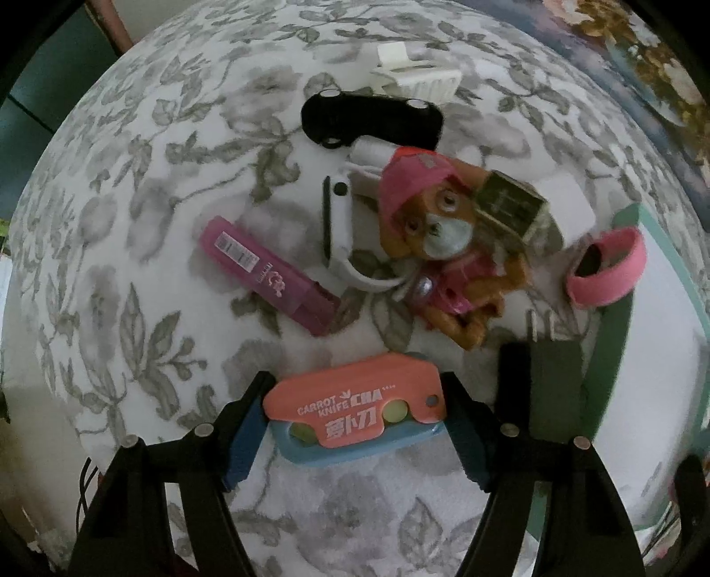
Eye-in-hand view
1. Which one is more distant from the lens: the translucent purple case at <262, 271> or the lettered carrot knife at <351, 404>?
The translucent purple case.
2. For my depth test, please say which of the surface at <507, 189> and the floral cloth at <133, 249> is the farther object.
The floral cloth at <133, 249>.
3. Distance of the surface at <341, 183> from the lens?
0.098m.
